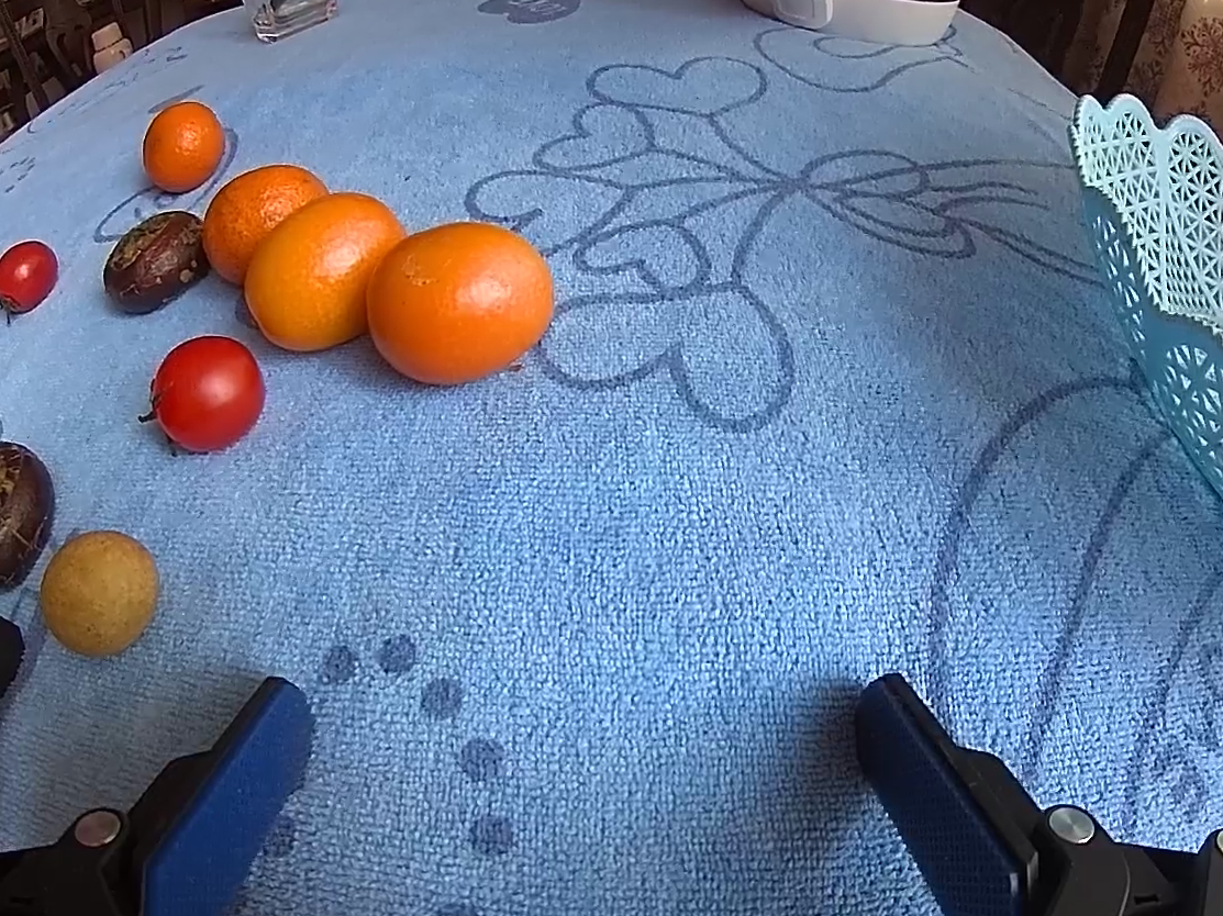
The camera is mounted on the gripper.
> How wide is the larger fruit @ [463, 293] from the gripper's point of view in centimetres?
4.0 cm
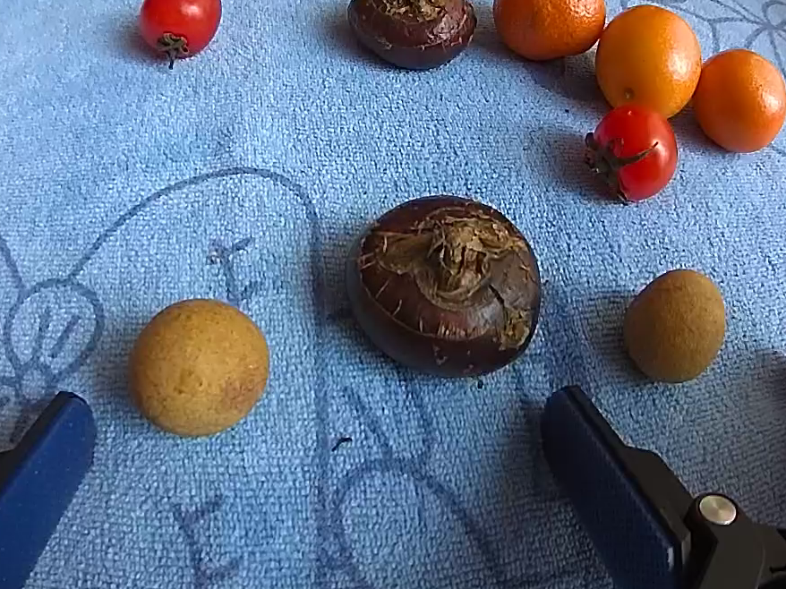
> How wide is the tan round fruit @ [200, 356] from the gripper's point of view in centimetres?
2.6 cm
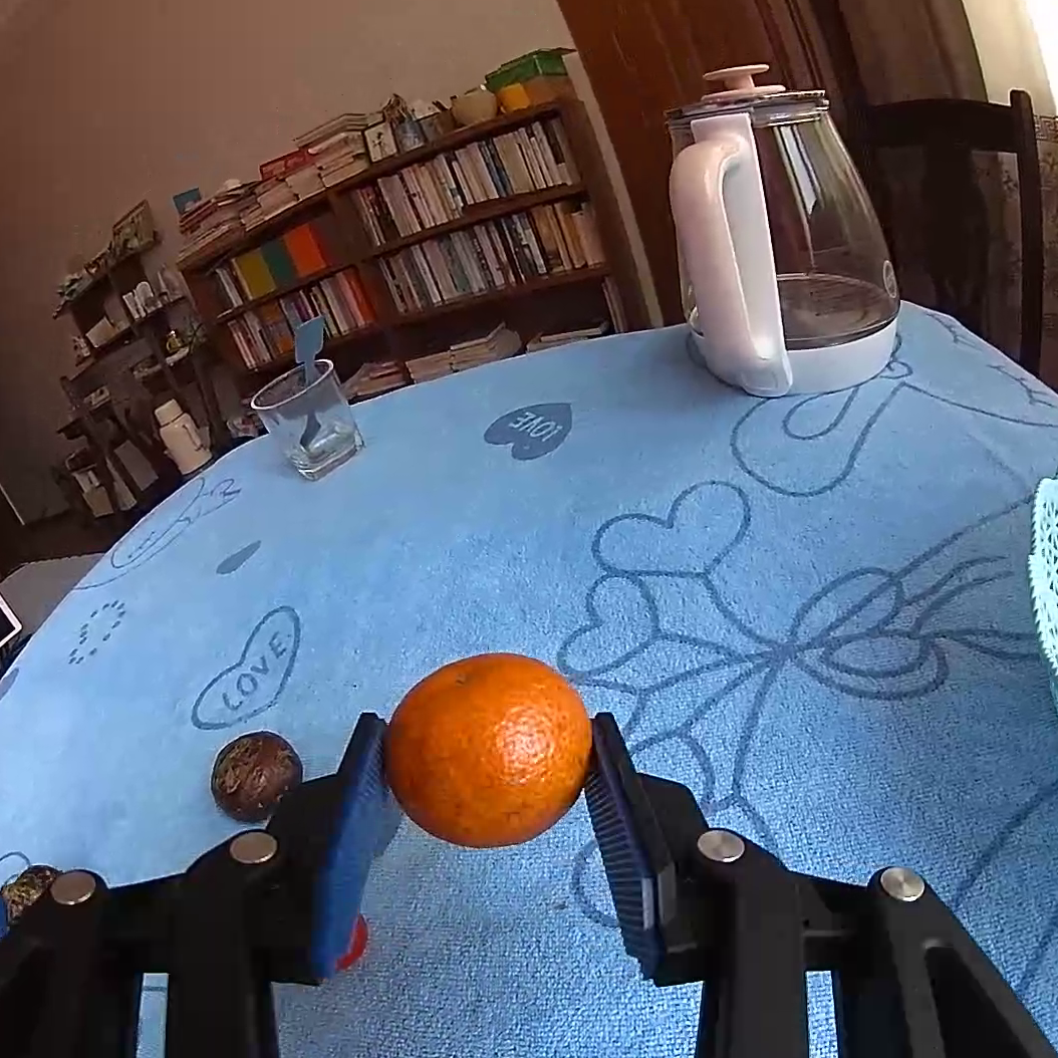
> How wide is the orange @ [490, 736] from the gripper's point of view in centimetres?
3.7 cm
